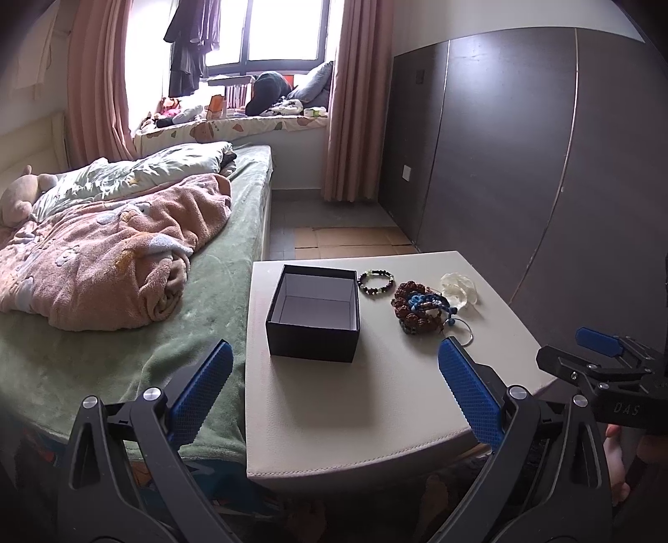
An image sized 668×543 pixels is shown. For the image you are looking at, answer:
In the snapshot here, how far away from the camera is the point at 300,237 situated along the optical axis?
147.0 centimetres

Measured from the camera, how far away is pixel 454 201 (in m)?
1.050

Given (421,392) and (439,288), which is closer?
(421,392)

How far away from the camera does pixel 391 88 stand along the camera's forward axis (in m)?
1.490

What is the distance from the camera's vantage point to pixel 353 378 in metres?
0.285

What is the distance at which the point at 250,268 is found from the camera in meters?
0.460

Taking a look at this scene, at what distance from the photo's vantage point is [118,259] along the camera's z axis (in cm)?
29.6

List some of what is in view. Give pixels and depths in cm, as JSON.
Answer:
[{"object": "bed", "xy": [125, 343], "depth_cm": 27.1}]

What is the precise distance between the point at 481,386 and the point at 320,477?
0.683 feet

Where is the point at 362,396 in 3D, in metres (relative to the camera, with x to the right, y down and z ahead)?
(0.032, 0.145, 0.263)

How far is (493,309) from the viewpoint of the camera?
1.272 ft

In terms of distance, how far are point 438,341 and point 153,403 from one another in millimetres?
352

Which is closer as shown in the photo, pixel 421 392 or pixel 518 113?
pixel 421 392

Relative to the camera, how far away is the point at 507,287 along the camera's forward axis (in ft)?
2.503

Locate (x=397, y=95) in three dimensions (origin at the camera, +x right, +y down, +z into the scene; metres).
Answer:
(0.433, -1.186, 1.437)

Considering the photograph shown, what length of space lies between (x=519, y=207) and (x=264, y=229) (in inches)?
37.02

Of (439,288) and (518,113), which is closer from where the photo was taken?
(439,288)

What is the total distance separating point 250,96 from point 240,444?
266.2cm
